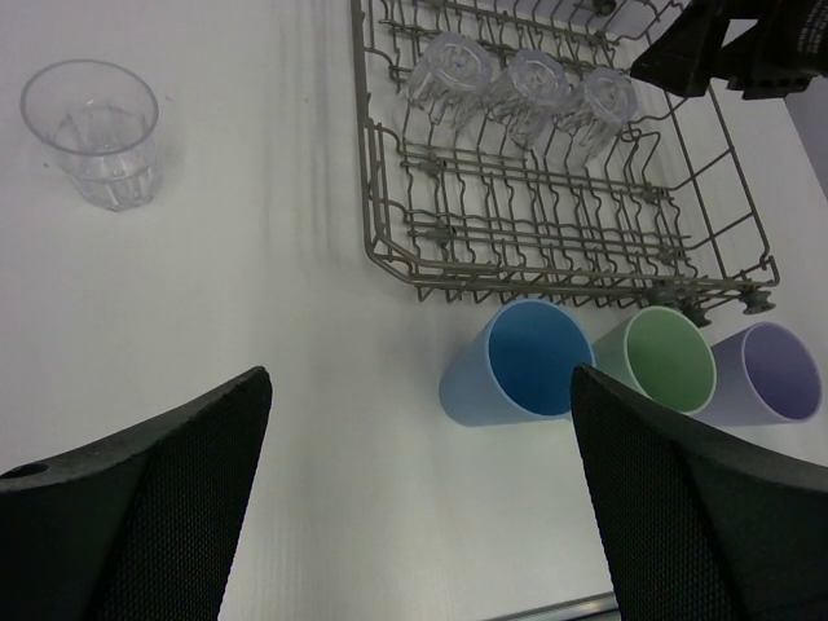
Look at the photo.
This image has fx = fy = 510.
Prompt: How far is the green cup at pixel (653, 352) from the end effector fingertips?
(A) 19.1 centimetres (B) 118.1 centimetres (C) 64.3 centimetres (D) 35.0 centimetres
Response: D

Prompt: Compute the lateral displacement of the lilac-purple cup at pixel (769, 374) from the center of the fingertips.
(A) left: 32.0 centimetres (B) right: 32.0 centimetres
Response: B

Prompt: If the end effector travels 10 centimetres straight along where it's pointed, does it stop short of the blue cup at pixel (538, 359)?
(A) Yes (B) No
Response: A

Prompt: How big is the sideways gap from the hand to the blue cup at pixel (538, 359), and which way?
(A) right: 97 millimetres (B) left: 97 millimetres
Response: A

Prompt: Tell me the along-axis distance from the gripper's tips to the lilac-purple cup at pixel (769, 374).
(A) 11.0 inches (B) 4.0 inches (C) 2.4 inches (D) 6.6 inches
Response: D

